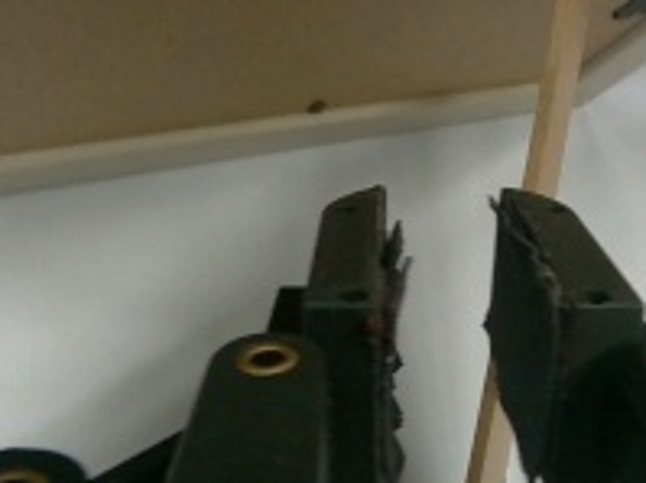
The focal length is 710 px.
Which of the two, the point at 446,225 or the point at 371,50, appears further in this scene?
the point at 446,225

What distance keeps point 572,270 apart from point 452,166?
6.91 inches

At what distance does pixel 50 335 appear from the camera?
0.654 feet

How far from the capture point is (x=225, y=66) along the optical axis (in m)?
0.184

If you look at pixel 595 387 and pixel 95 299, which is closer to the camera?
pixel 595 387

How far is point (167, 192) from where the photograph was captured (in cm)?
23.1

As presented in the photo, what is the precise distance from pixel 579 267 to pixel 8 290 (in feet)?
0.563

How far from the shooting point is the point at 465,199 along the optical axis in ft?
0.807

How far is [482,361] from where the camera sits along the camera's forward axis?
0.210 m

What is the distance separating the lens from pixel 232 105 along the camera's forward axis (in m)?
0.209

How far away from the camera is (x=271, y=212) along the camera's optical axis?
23.2 centimetres

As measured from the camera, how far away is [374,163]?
0.819 ft

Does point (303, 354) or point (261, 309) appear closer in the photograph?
point (303, 354)

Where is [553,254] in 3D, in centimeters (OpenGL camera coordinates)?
(2.9, -0.2, -8.6)

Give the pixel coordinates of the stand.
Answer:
[556, 50]

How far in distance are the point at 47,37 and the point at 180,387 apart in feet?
0.311

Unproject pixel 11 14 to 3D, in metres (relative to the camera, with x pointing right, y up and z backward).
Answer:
(-0.061, 0.045, -0.142)
